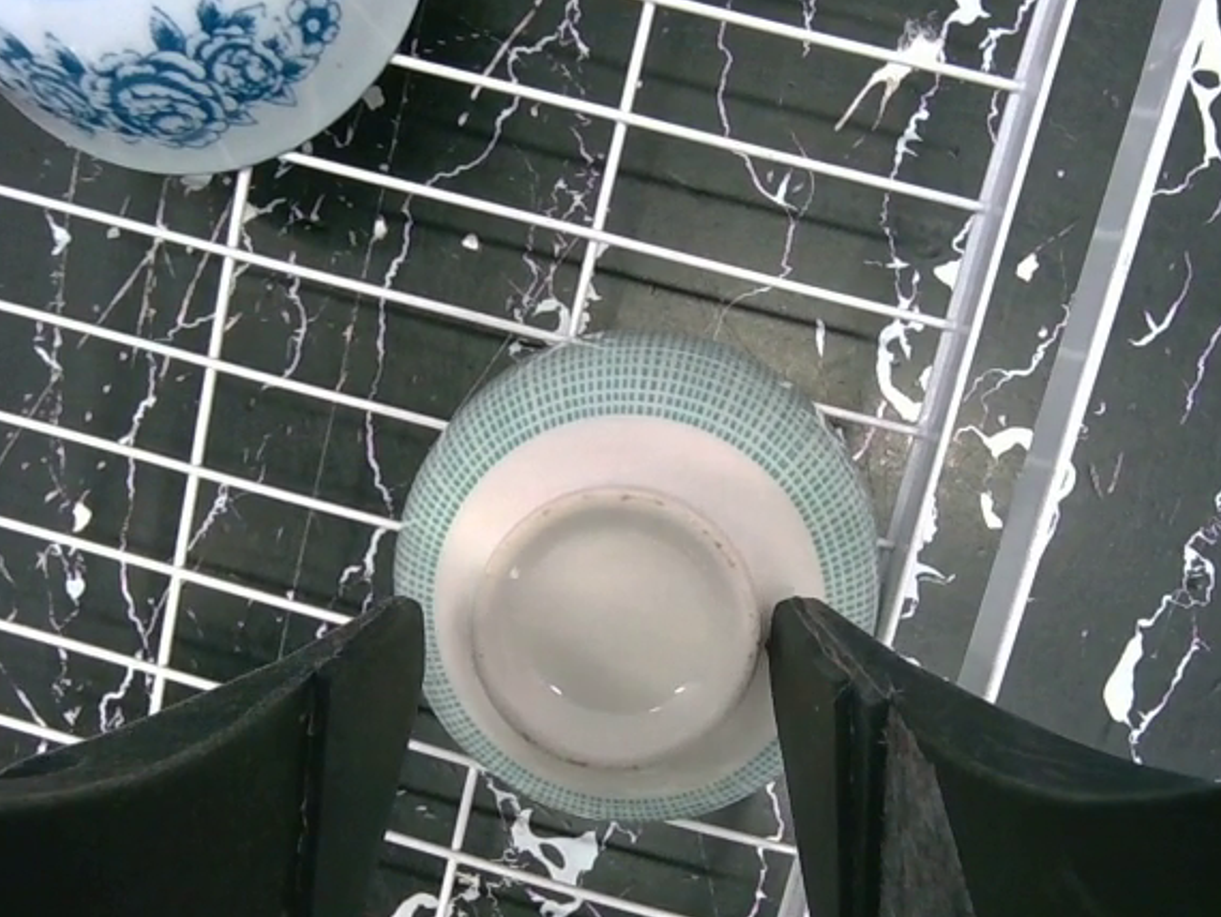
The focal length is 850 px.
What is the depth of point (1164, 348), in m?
0.231
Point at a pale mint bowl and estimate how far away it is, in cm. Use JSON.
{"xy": [637, 564], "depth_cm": 14.2}
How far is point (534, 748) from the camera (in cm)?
15.6
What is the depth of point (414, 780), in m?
0.259
